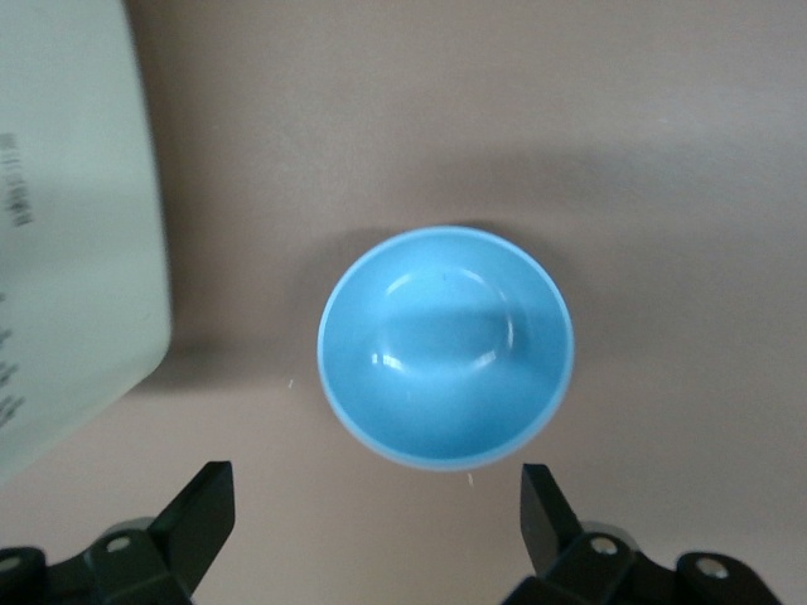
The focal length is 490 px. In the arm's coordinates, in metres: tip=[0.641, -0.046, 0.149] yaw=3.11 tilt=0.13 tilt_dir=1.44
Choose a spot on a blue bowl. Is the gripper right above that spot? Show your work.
Blue bowl: pixel (447, 343)
Going straight down, the gripper lands at: (394, 355)
Gap right in the picture ~ 0.033 m
Gap up in the picture ~ 0.008 m
Picture right, in the arm's axes = (cos(yaw), sin(yaw)) = (cos(3.11), sin(3.11)) = (-1.000, 0.032)
Picture up, in the arm's axes = (-sin(yaw), cos(yaw)) = (-0.032, -1.000)
Move = gap right * picture right + gap up * picture up = 0.033 * (-1.000, 0.032) + 0.008 * (-0.032, -1.000) = (-0.033, -0.007) m
Target = tip + move = (0.641, -0.046) + (-0.033, -0.007) = (0.608, -0.053) m
Distance to move = sqrt((-0.033)**2 + (-0.007)**2) = 0.034 m
Lined up (within 0.02 m)? 0.034 >= 0.02, so no
